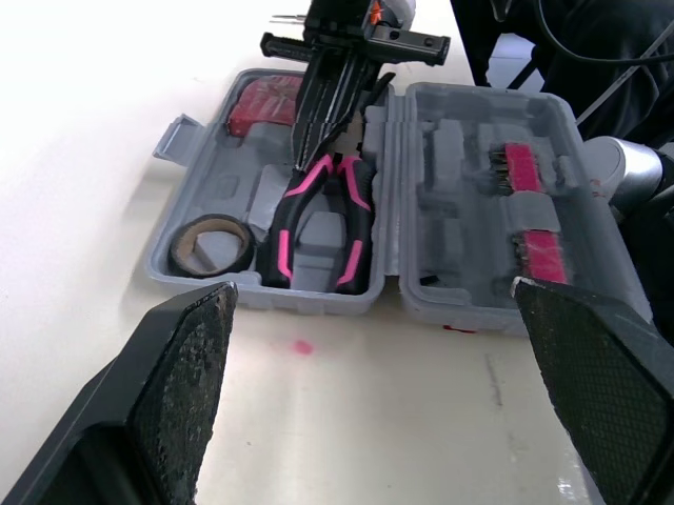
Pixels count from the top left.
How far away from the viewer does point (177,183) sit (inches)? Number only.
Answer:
9.8
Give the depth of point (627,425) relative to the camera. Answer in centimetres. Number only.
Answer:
6.3
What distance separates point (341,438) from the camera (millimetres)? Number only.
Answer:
166
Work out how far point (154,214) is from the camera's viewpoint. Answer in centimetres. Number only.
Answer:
23.3
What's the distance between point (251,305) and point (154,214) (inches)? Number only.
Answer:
3.4
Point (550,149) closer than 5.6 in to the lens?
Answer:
No
